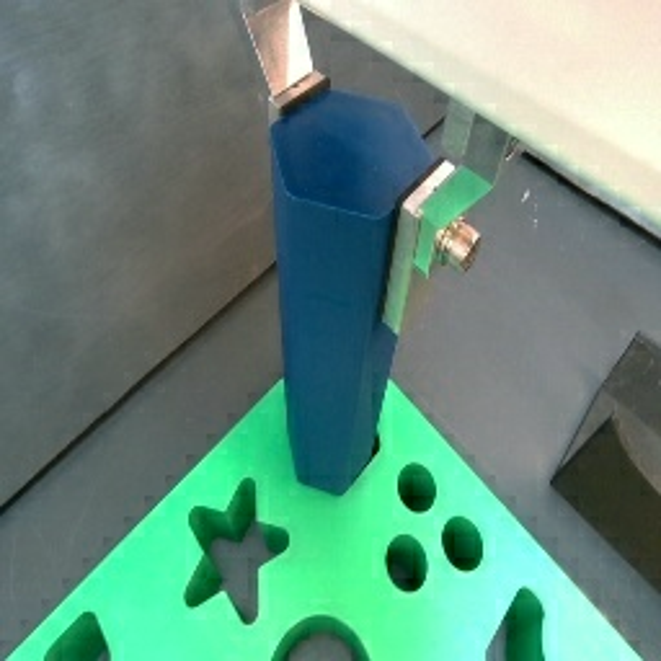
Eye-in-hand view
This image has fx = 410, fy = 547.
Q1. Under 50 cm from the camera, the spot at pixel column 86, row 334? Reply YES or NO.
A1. YES

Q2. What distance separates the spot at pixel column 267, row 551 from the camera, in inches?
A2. Looks like 9.9 in.

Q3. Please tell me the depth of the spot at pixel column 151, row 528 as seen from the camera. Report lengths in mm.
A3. Depth: 214 mm.

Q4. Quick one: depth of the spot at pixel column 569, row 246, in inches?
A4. That's 14.7 in.

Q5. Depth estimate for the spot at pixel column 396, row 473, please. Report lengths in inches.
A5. 9.0 in from the camera.

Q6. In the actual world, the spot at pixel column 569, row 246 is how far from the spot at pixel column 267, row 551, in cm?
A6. Approximately 33.3 cm.

